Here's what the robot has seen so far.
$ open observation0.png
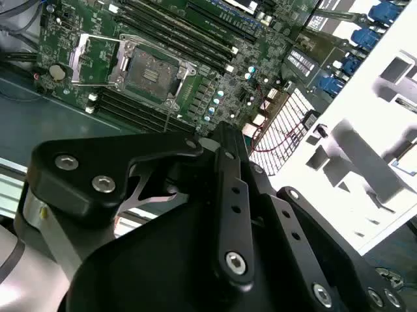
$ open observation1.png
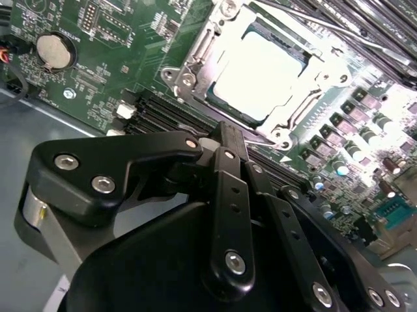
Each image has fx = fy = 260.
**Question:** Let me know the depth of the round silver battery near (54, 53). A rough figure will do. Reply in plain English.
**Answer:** Roughly 0.16 m from the viewpoint.

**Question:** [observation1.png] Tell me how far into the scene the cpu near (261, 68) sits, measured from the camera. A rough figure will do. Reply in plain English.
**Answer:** Roughly 0.15 m.

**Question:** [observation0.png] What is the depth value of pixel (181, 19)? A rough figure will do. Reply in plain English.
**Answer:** Its depth is about 0.30 m.

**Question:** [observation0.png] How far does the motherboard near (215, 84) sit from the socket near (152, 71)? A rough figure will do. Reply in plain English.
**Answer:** Looks like 0.08 m.

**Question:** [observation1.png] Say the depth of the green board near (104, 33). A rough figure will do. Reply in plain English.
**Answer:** Close to 0.15 m.

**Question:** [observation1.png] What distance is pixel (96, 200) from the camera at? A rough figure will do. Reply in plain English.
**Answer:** I'd estimate 0.07 m.

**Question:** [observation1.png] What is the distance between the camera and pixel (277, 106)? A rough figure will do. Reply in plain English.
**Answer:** About 0.17 m.

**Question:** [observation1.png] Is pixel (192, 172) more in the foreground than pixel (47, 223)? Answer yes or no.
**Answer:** no

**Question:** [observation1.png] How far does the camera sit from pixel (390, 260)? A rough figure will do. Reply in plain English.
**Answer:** 0.20 m, roughly.

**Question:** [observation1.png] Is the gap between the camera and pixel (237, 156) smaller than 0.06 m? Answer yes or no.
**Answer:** no

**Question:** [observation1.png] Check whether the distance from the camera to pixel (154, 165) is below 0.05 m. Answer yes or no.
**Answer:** no

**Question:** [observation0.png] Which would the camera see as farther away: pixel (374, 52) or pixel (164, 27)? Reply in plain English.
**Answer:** Pixel (164, 27).

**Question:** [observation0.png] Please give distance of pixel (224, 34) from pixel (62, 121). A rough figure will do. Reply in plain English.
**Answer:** It comes to 0.23 m.

